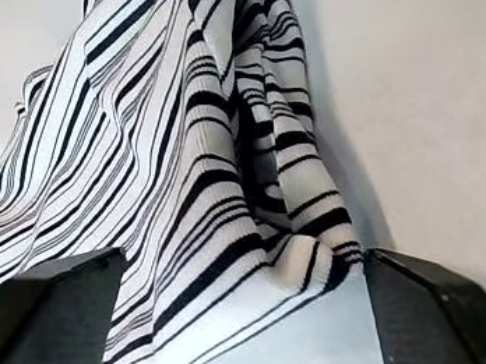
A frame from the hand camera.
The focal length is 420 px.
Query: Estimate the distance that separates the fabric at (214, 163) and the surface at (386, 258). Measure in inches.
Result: They're about 1.9 in apart.
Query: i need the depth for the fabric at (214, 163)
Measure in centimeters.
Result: The fabric at (214, 163) sits about 11.1 cm away.
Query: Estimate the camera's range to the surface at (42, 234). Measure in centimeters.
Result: Close to 26.4 cm.
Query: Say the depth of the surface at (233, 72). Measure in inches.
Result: About 5.0 in from the camera.
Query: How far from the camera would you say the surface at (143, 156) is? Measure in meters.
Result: Maybe 0.171 m.
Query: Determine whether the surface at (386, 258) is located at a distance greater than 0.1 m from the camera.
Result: no
